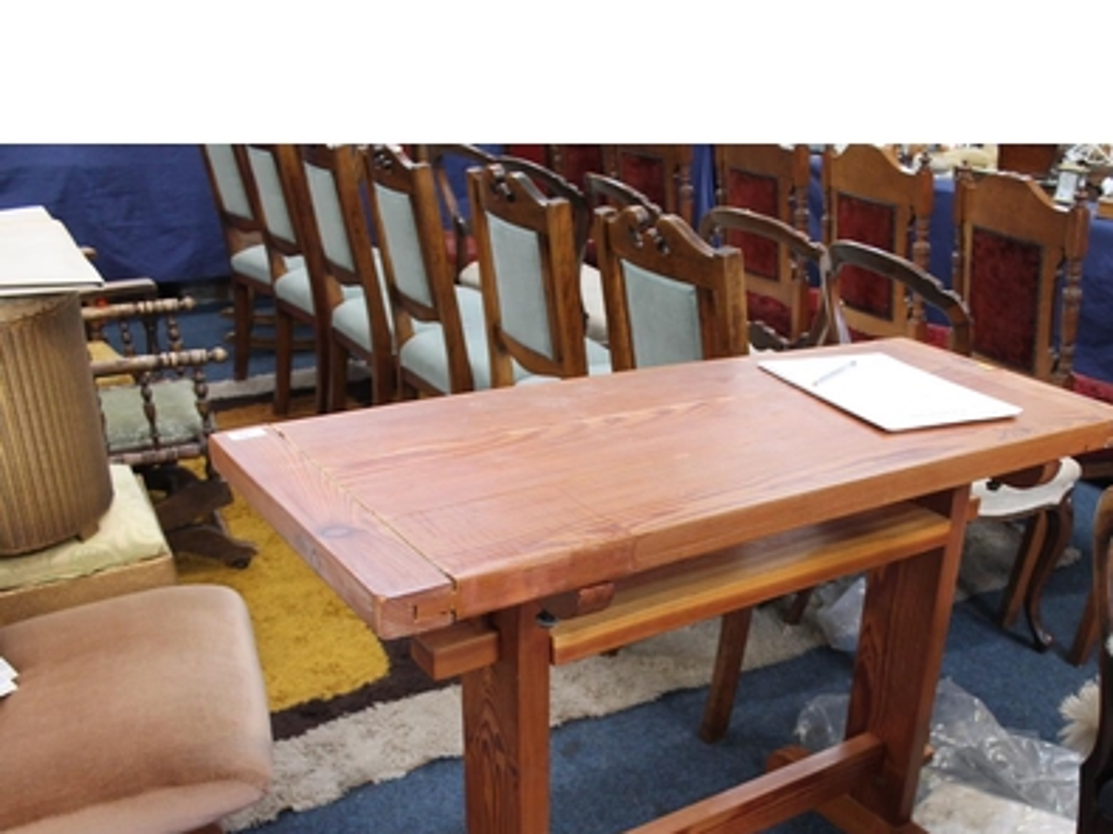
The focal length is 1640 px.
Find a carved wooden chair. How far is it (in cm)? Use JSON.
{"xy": [674, 331], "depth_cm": 248.1}
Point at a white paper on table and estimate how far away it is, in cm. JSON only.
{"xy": [888, 390], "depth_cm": 209.9}
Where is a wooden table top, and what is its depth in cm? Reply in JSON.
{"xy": [610, 477], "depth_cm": 181.8}
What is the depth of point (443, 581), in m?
1.600
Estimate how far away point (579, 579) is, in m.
1.680
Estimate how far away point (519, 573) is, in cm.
163.7
